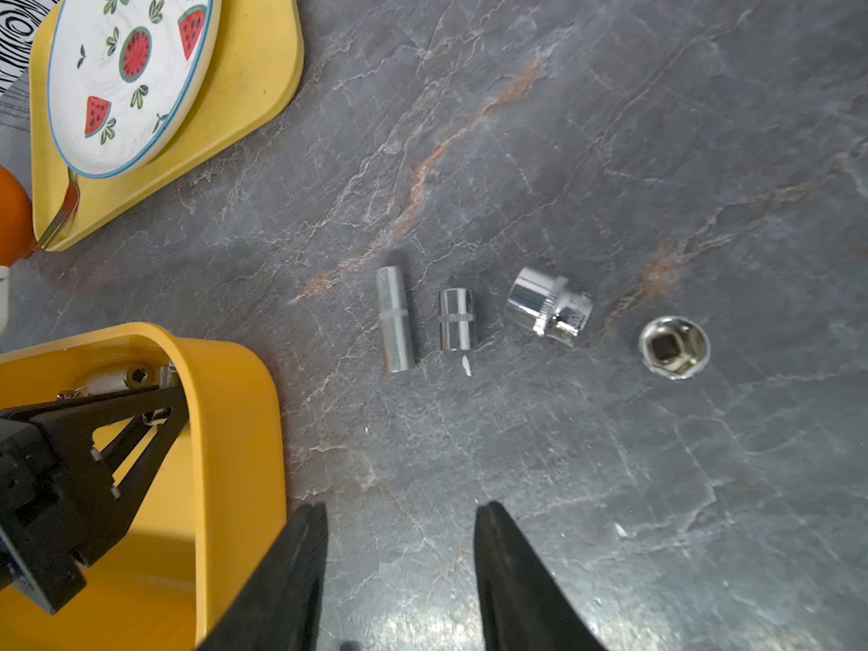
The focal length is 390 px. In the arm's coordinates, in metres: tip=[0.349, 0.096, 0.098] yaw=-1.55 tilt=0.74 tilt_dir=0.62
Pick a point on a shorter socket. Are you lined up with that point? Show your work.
Shorter socket: pixel (454, 298)
Where the gripper would land if lowered vertically: (493, 446)
Error right in the picture: about -0.012 m
Error up in the picture: about 0.060 m
Picture right, in the arm's axes = (cos(yaw), sin(yaw)) = (cos(-1.55), sin(-1.55)) = (0.021, -1.000)
Picture up, in the arm's axes = (-sin(yaw), cos(yaw)) = (1.000, 0.021)
Move = error right * picture right + error up * picture up = -0.012 * (0.021, -1.000) + 0.060 * (1.000, 0.021) = (0.060, 0.013) m
New position = tip + move = (0.349, 0.096) + (0.060, 0.013) = (0.409, 0.109) m
Distance to move = sqrt(0.060^2 + 0.013^2) = 0.061 m
Lined up (within 0.02 m)? 0.061 >= 0.02, so no
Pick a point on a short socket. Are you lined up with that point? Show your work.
Short socket: pixel (544, 306)
Where the gripper would land if lowered vertically: (493, 446)
Error right in the picture: about 0.027 m
Error up in the picture: about 0.054 m
Picture right, in the arm's axes = (cos(yaw), sin(yaw)) = (cos(-1.55), sin(-1.55)) = (0.021, -1.000)
Picture up, in the arm's axes = (-sin(yaw), cos(yaw)) = (1.000, 0.021)
Move = error right * picture right + error up * picture up = 0.027 * (0.021, -1.000) + 0.054 * (1.000, 0.021) = (0.055, -0.026) m
New position = tip + move = (0.349, 0.096) + (0.055, -0.026) = (0.404, 0.070) m
Distance to move = sqrt(0.055^2 + (-0.026)^2) = 0.061 m
Lined up (within 0.02 m)? 0.061 >= 0.02, so no
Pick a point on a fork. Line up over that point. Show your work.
Fork: pixel (69, 204)
Where the gripper would land if lowered vertically: (493, 446)
Error right in the picture: about -0.365 m
Error up in the picture: about 0.158 m
Picture right, in the arm's axes = (cos(yaw), sin(yaw)) = (cos(-1.55), sin(-1.55)) = (0.021, -1.000)
Picture up, in the arm's axes = (-sin(yaw), cos(yaw)) = (1.000, 0.021)
Move = error right * picture right + error up * picture up = -0.365 * (0.021, -1.000) + 0.158 * (1.000, 0.021) = (0.150, 0.368) m
New position = tip + move = (0.349, 0.096) + (0.150, 0.368) = (0.499, 0.464) m
Distance to move = sqrt(0.150^2 + 0.368^2) = 0.397 m
Lined up already (within 0.02 m)? 0.397 >= 0.02, so no
